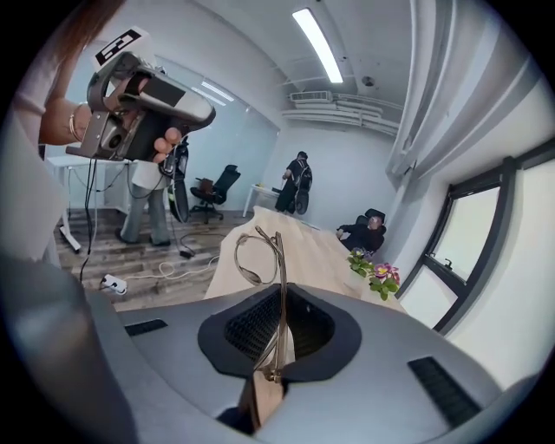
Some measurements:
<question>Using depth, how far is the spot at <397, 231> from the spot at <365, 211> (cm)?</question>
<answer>77.0 centimeters.</answer>
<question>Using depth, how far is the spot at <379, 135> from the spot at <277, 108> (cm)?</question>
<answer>242.4 centimeters.</answer>
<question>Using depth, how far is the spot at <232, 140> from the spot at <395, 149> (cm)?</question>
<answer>285.6 centimeters.</answer>
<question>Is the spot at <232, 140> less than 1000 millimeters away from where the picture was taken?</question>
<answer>Nope.</answer>
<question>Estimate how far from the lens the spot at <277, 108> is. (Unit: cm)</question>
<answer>266.1 centimeters.</answer>
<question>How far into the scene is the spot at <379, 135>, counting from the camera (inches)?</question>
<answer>79.0 inches.</answer>
